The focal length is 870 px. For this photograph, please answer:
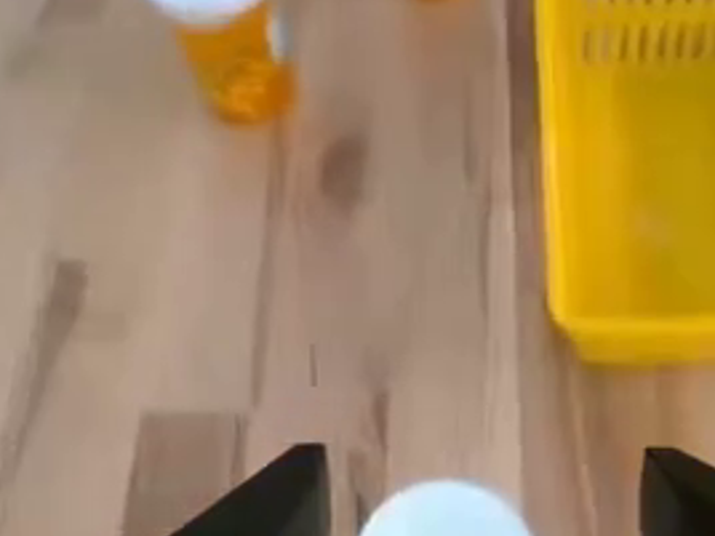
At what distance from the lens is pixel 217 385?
307 mm

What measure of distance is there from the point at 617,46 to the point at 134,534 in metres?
0.247

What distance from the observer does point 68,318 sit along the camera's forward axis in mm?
331

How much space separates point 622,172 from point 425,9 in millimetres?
117

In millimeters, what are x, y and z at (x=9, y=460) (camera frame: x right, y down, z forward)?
(-121, 67, 306)

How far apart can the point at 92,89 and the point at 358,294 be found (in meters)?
0.160

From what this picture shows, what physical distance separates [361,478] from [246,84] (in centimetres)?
16.0

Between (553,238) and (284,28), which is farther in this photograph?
(284,28)

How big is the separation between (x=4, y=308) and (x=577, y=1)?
242 millimetres

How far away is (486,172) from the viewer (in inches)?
13.09

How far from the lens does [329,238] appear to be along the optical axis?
329 mm

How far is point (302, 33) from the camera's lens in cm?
38.3

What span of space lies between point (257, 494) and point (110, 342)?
0.247 metres

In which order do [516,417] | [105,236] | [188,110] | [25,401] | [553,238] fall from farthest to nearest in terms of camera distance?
[188,110] → [105,236] → [25,401] → [516,417] → [553,238]

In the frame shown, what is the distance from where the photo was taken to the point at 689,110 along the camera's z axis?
32.9 centimetres

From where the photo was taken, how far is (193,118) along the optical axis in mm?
369

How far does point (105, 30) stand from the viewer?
1.322ft

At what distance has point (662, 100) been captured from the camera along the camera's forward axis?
33.2cm

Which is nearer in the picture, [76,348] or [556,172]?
[556,172]

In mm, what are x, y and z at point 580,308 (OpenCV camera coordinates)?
(77, 14, 294)

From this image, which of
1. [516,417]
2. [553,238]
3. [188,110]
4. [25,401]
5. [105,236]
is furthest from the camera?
[188,110]

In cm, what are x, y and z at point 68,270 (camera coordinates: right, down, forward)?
(-11.1, 0.2, 34.2)
